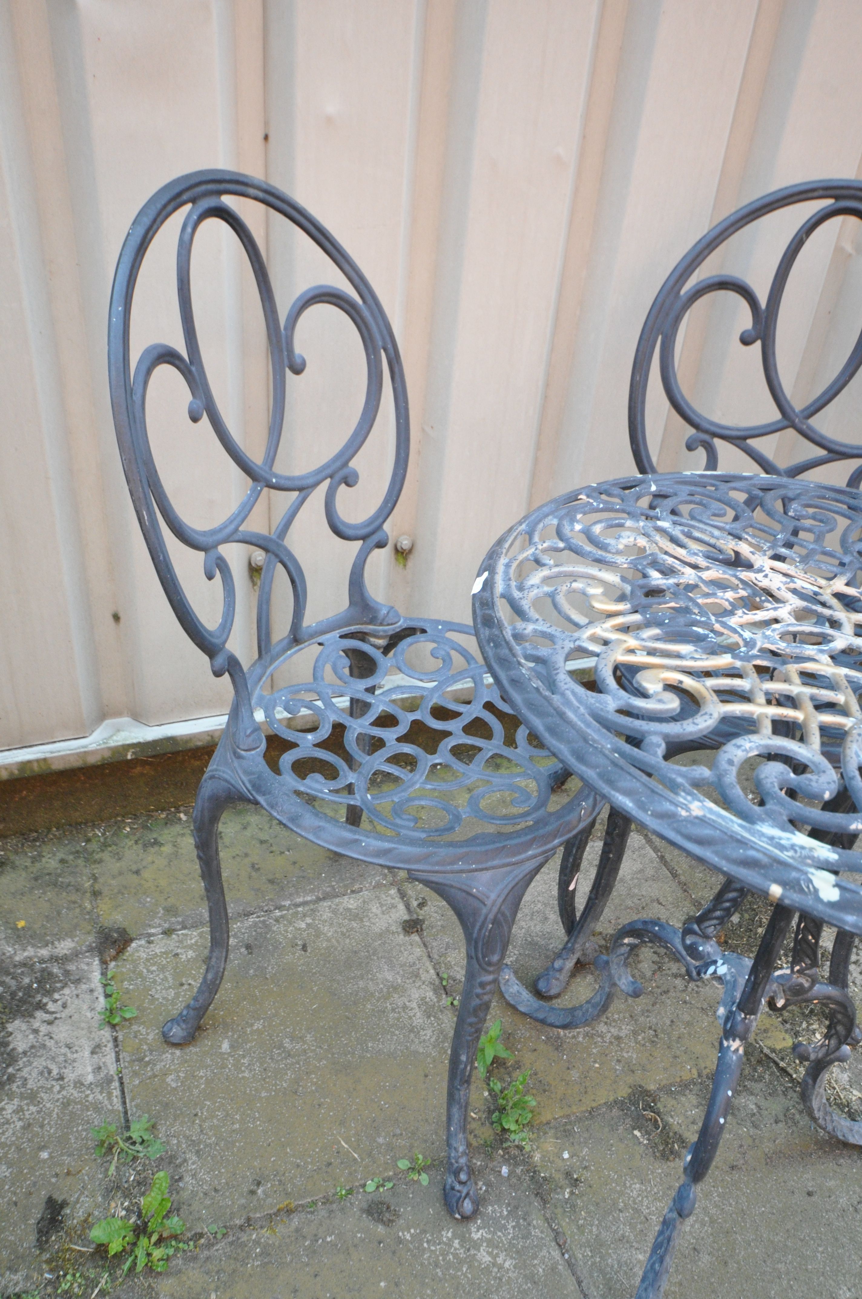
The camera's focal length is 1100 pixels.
### How much larger is the depth of the point at (410, 226) than that of the point at (37, 103), in cm?
16.0

### does the camera sit more than 60 centimeters from the scrollwork chair backrest at (264, 470)
Yep.

### Estimate how far from the lens the point at (251, 46) is. Answer in cm.
99.3

### Depth of the point at (613, 47) from the viewer, in cm?
109.4

### Please compute the straight-line distance between the point at (251, 46) and the scrollwork chair backrest at (264, 470). Answer in cm.
39.4

### Please compute the straight-line distance between the point at (410, 226) and the point at (37, 103). Answer in cm.
36.2

